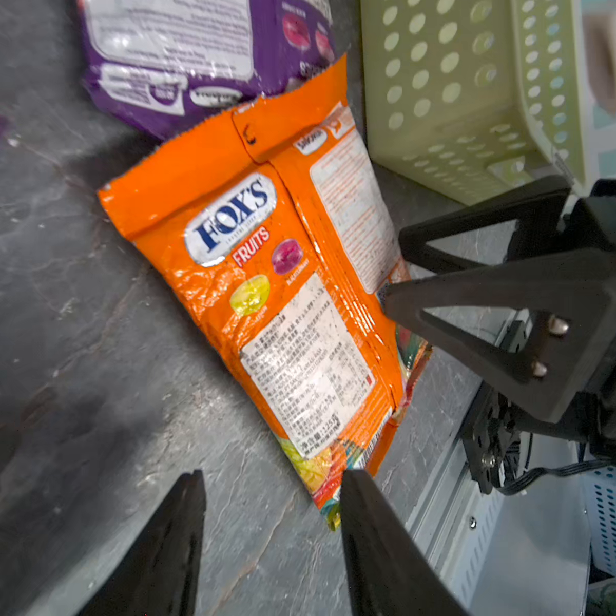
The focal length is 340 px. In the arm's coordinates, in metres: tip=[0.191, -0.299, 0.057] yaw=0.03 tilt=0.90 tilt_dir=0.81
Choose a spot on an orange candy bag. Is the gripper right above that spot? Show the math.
Orange candy bag: at (253, 212)
Where the gripper would land: (185, 454)
Gap right in the picture ≈ 0.015 m
Gap up in the picture ≈ 0.085 m
Picture right, in the arm's axes = (cos(yaw), sin(yaw)) = (cos(0.03), sin(0.03)) = (1.000, 0.030)
Picture up, in the arm's axes = (-sin(yaw), cos(yaw)) = (-0.030, 1.000)
Move = gap right × picture right + gap up × picture up = 0.015 × (1.000, 0.030) + 0.085 × (-0.030, 1.000) = (0.012, 0.085) m
Goal = tip + move = (0.191, -0.299) + (0.012, 0.085) = (0.203, -0.214) m
Length of the move = √(0.012² + 0.085²) = 0.086 m
Lined up (within 0.02 m)? 0.086 ≥ 0.02, so no
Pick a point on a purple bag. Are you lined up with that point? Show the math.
Purple bag: at (181, 58)
Where the gripper would land: (185, 454)
Gap right in the picture ≈ -0.016 m
Gap up in the picture ≈ 0.130 m
Picture right, in the arm's axes = (cos(yaw), sin(yaw)) = (cos(0.03), sin(0.03)) = (1.000, 0.030)
Picture up, in the arm's axes = (-sin(yaw), cos(yaw)) = (-0.030, 1.000)
Move = gap right × picture right + gap up × picture up = -0.016 × (1.000, 0.030) + 0.130 × (-0.030, 1.000) = (-0.020, 0.130) m
Goal = tip + move = (0.191, -0.299) + (-0.020, 0.130) = (0.171, -0.169) m
Length of the move = √((-0.020)² + 0.130²) = 0.132 m
Lined up (within 0.02 m)? 0.132 ≥ 0.02, so no
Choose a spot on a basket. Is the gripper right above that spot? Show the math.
Basket: at (472, 80)
Where the gripper would land: (185, 454)
Gap right in the picture ≈ 0.112 m
Gap up in the picture ≈ 0.157 m
Picture right, in the arm's axes = (cos(yaw), sin(yaw)) = (cos(0.03), sin(0.03)) = (1.000, 0.030)
Picture up, in the arm's axes = (-sin(yaw), cos(yaw)) = (-0.030, 1.000)
Move = gap right × picture right + gap up × picture up = 0.112 × (1.000, 0.030) + 0.157 × (-0.030, 1.000) = (0.107, 0.160) m
Goal = tip + move = (0.191, -0.299) + (0.107, 0.160) = (0.298, -0.139) m
Length of the move = √(0.107² + 0.160²) = 0.192 m
Lined up (within 0.02 m)? 0.192 ≥ 0.02, so no
